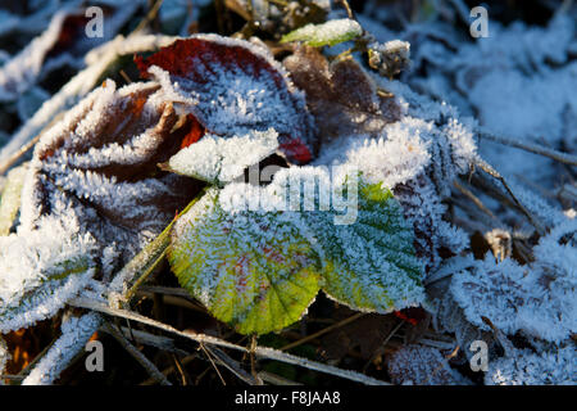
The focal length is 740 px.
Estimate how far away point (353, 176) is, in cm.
19.9
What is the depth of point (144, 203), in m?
0.211
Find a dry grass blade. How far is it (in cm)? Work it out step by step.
Pixel: (227, 344)
Opposite edges: (71, 301), (386, 383)
Size in the image = √((386 − 71)² + (383 − 301)²) = 325 px
Actual size ≈ 8.6 cm
Distance from the camera = focal length × actual size / size in the image = 740 × 8.6 / 325 = 19.6 cm
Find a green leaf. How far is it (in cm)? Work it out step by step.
Pixel: (245, 263)
Opposite edges: (178, 220), (308, 305)
Size in the image = √((308 − 178)² + (305 − 220)²) = 155 px
Actual size ≈ 3.9 cm
Distance from the camera = focal length × actual size / size in the image = 740 × 3.9 / 155 = 18.6 cm
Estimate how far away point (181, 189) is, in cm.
21.4
